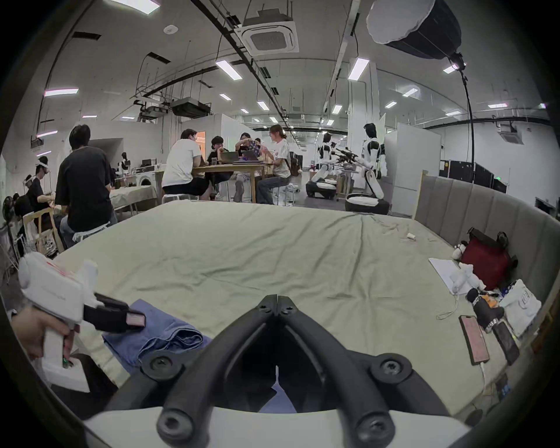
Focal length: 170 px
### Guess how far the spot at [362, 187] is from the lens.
About 4.71 meters.

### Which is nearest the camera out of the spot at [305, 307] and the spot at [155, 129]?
The spot at [305, 307].

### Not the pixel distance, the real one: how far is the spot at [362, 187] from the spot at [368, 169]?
About 2.80 meters.

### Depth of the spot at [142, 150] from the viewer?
About 4.90 meters.

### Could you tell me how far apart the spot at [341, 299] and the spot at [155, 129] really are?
About 8.76 meters.

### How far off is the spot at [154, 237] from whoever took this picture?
About 0.60 meters.

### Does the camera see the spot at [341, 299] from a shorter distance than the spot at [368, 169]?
Yes.

